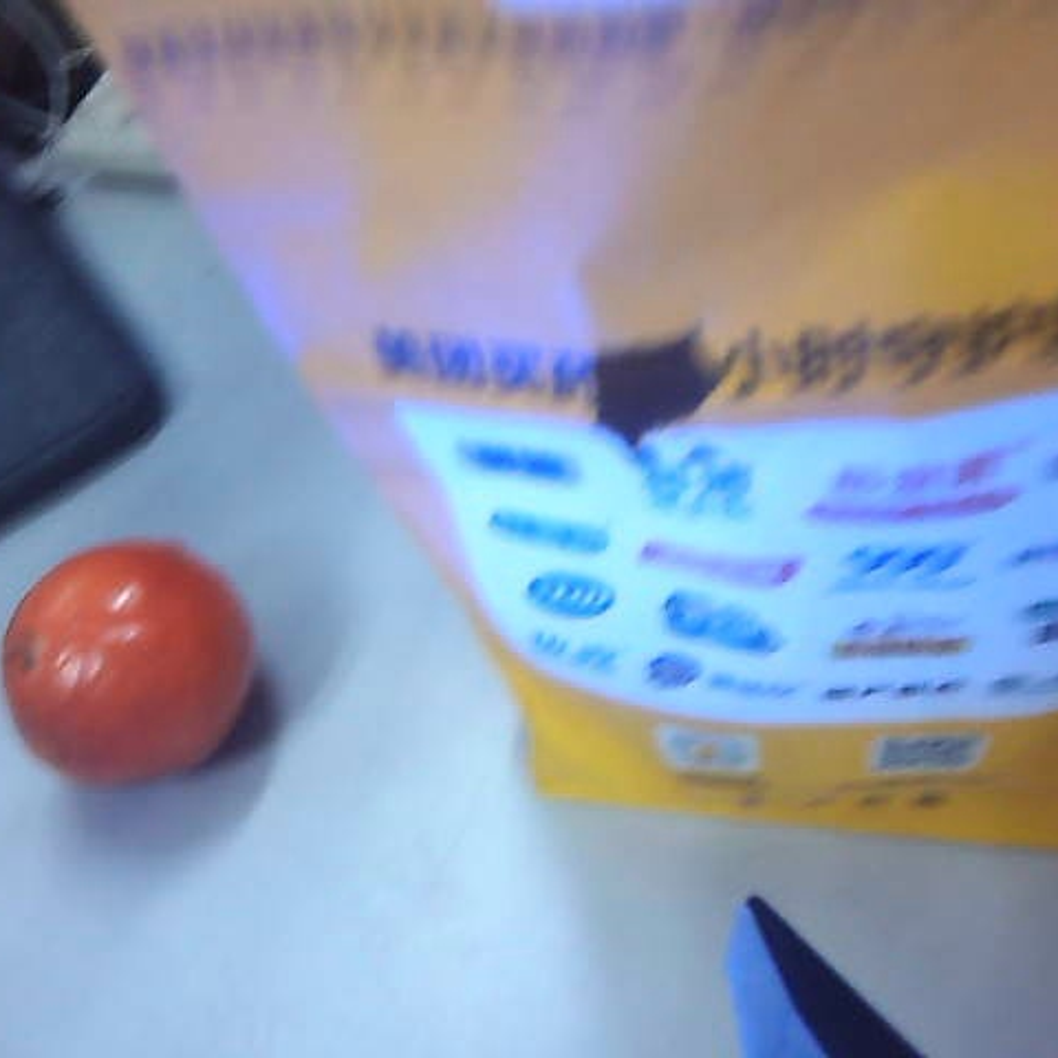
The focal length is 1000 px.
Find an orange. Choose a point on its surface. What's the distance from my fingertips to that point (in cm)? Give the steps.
Where the fingertips would meet: pixel (348, 916), depth: about 9.6 cm
Orange: pixel (126, 664), depth: about 29.4 cm
Ahead = object depth - fingertip depth = 29.4 - 9.6 = 19.8 cm
Right of the fingertips: about -8.4 cm
Down from the fingertips: about 0.4 cm
Total distance = sqrt(ahead^2 + right^2 + down^2) = sqrt(19.8^2 + (-8.4)^2 + 0.4^2) = 21.5 cm
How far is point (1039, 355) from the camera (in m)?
0.111
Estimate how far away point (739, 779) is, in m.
0.220
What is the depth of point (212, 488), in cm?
42.6
